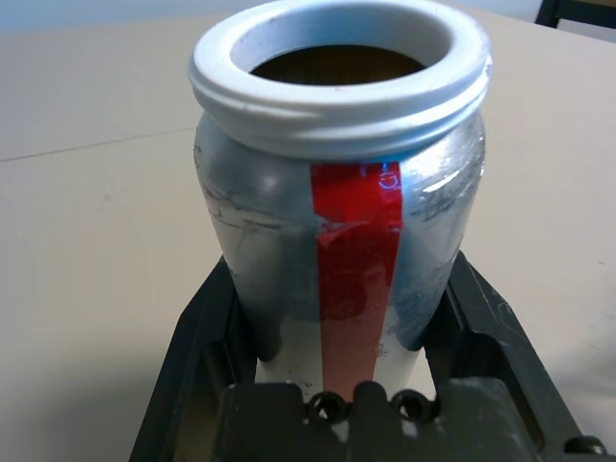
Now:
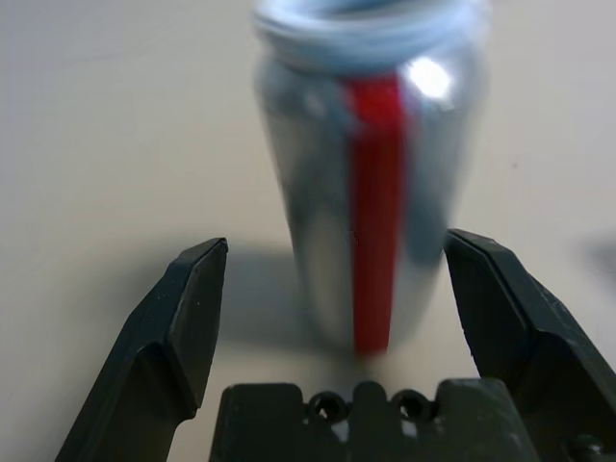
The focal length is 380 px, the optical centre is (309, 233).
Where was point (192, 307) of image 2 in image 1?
on the gripper
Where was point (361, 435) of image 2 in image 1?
on the gripper
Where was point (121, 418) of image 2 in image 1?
on the gripper
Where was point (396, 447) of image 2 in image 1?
on the gripper
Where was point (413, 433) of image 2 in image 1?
on the gripper
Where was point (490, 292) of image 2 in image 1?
on the gripper
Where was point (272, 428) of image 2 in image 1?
on the gripper
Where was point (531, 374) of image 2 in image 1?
on the gripper
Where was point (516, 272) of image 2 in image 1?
on the gripper
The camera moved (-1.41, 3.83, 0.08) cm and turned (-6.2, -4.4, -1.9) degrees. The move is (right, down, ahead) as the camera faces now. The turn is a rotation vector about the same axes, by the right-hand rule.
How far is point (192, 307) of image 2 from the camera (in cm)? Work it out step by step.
In image 1: it moves with the camera, so can't triangulate
Depth ≈ 9.0 cm
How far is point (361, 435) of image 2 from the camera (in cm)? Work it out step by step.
In image 1: it moves with the camera, so can't triangulate
Depth ≈ 5.5 cm
